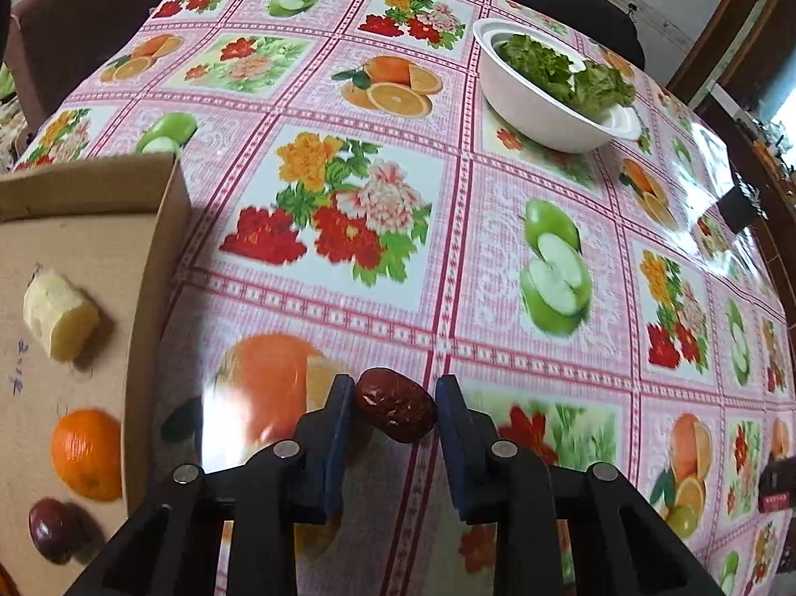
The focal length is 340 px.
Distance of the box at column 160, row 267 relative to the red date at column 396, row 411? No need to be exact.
Between the red date and the box, the distance is 0.10 m.

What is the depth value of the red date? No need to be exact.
The red date sits 0.11 m from the camera.

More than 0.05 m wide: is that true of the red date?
no

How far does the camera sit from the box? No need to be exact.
The camera sees the box at a depth of 0.11 m.

